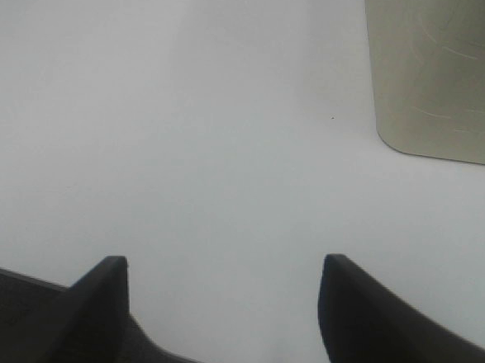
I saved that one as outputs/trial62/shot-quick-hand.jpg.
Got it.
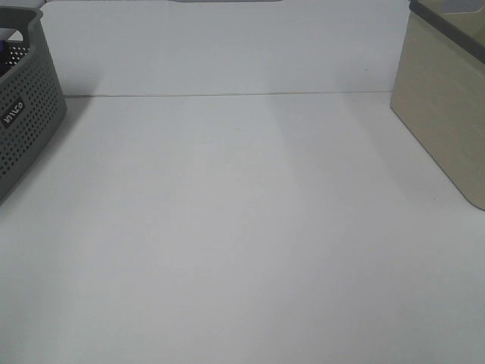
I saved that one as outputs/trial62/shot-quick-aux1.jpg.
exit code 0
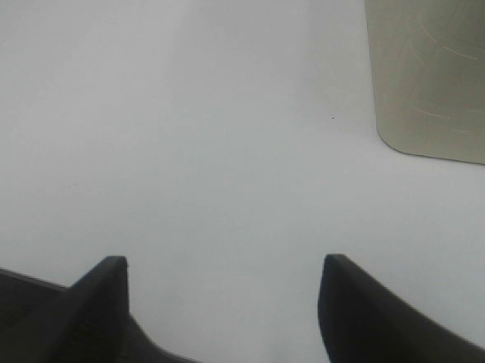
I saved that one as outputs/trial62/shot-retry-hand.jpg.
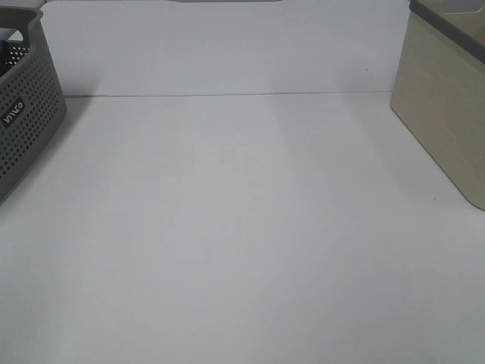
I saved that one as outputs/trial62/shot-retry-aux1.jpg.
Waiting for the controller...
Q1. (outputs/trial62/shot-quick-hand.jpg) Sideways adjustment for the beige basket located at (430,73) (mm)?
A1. 176 right

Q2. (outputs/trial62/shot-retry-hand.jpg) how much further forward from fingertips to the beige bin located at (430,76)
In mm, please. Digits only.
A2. 250

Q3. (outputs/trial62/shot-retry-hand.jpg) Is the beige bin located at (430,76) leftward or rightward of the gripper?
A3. right

